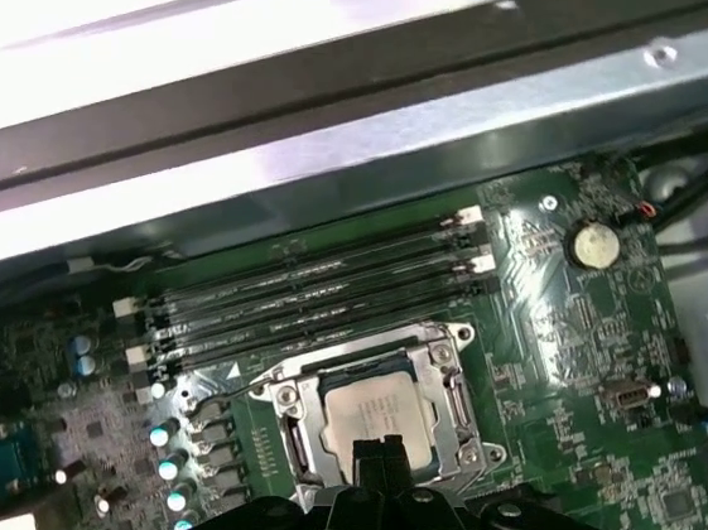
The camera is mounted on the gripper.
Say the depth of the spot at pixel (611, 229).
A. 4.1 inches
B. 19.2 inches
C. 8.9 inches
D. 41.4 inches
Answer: C. 8.9 inches
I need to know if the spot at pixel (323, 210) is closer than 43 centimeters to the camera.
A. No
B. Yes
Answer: B. Yes
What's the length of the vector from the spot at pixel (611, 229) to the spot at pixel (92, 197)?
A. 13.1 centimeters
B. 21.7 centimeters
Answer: B. 21.7 centimeters
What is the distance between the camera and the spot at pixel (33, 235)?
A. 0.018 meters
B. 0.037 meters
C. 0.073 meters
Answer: C. 0.073 meters
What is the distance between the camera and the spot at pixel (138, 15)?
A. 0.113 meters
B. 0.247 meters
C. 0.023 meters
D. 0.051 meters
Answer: B. 0.247 meters
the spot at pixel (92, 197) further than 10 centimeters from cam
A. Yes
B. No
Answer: B. No
